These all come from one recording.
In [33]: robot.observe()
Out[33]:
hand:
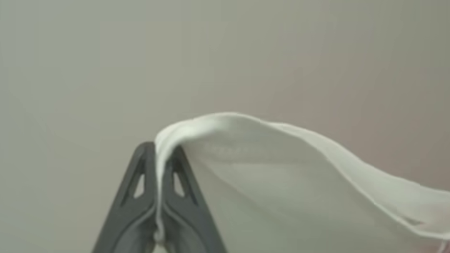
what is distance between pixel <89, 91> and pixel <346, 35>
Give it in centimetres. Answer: Estimated: 26.5 cm.
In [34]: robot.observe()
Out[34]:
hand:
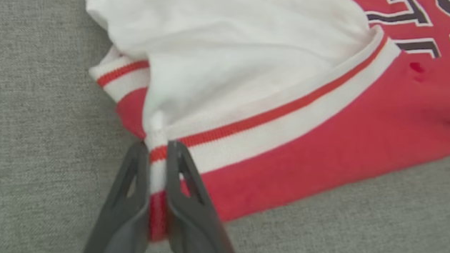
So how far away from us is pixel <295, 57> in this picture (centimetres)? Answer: 15.9 cm, roughly.
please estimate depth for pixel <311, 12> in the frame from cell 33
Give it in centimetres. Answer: Depth: 37.5 cm.
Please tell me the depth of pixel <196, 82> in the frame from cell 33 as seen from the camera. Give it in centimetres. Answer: Maybe 35.8 cm.
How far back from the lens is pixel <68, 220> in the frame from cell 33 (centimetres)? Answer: Depth: 34.1 cm.
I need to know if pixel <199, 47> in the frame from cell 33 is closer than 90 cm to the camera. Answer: Yes
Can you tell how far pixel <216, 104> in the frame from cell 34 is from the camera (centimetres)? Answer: I'd say 13.7 cm.
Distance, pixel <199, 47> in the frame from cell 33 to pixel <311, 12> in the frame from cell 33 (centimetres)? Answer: About 11.8 cm, straight-line.
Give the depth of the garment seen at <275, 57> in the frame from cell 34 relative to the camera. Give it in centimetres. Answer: Estimated at 15.3 cm.
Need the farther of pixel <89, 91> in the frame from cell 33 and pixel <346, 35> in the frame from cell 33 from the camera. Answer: That would be pixel <346, 35> in the frame from cell 33.
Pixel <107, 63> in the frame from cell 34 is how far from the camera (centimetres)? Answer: It's about 13.1 cm away.
